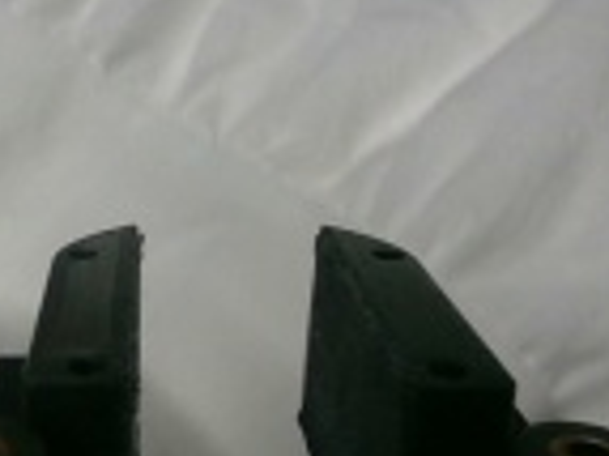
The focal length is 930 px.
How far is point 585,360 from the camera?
198mm

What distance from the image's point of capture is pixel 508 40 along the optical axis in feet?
0.838

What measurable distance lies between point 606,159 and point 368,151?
2.12 inches

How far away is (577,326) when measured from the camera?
20.2cm

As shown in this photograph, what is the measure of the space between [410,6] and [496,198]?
6.9 centimetres

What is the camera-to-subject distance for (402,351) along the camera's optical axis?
0.267 feet

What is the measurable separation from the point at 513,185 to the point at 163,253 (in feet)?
0.267

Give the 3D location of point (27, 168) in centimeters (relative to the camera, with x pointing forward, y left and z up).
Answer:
(23.0, 7.1, 1.5)

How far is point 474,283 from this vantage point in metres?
0.207

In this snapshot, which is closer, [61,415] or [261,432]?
[61,415]

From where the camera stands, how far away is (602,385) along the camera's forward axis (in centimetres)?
19.6

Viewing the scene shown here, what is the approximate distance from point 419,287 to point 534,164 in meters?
0.141

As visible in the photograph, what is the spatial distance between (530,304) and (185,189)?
3.22 inches

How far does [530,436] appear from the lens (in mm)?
78

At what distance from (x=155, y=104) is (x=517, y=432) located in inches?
7.02

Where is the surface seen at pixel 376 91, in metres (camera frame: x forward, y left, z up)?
(0.242, -0.017, 0.034)

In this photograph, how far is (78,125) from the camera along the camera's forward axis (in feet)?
0.780

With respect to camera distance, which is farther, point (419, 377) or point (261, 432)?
point (261, 432)

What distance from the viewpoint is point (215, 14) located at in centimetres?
26.1

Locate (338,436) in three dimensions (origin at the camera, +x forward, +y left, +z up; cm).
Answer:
(9.5, -0.3, -2.1)
